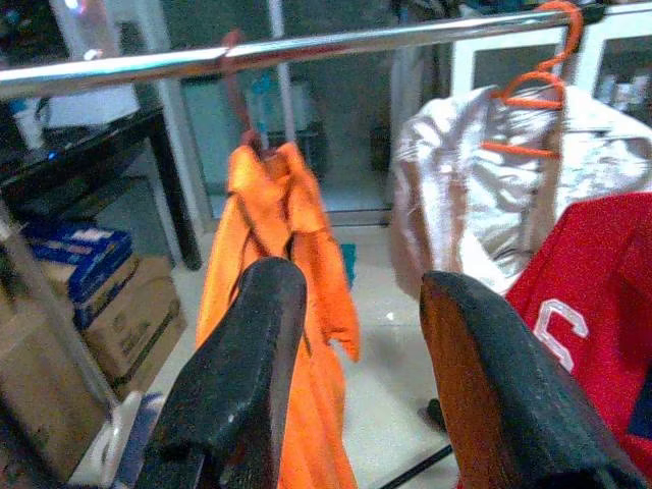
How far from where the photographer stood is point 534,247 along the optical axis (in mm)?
582

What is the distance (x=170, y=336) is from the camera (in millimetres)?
1304

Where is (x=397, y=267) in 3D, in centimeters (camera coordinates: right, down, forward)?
(11.2, 4.0, 68.9)

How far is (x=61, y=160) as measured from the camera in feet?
3.284

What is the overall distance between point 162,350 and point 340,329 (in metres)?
0.841

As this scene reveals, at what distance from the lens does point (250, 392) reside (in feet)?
0.196

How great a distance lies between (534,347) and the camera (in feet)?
0.221

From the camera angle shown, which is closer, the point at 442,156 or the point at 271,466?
the point at 271,466

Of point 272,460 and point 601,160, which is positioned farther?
point 601,160

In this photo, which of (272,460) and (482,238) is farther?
(482,238)

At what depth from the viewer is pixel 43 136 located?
110.5 centimetres

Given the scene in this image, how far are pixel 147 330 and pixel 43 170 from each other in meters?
0.502

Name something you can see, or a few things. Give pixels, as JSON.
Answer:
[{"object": "orange hanger", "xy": [530, 86]}]

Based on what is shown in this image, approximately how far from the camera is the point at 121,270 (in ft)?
3.679

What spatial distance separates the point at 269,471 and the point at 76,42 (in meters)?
1.339

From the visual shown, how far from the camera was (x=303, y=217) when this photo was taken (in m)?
0.466

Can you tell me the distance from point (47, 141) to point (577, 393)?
1312mm

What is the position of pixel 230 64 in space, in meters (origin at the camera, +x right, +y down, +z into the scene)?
(-0.083, -0.149, 0.343)
